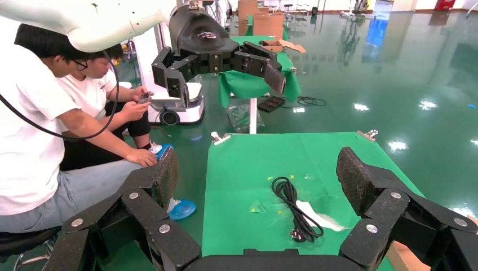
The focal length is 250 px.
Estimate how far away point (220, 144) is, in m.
0.879
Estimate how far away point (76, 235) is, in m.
0.079
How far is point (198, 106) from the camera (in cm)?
240.2
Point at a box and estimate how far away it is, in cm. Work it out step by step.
Position in the image: (268, 22)
Edges: (253, 26), (283, 26)
Size in the image = 283 − 253 = 30 px
Physical size ≈ 29.8 cm
Depth = focal length × physical size ÷ size in the image = 250 × 29.8 ÷ 30 = 248.3 cm
